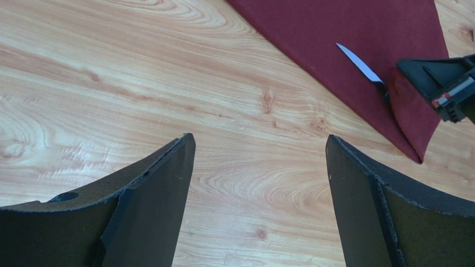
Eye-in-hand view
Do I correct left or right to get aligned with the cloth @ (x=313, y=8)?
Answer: right
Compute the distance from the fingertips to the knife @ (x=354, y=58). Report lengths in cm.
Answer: 37.2 centimeters
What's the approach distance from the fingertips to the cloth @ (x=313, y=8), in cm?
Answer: 32.9 centimeters
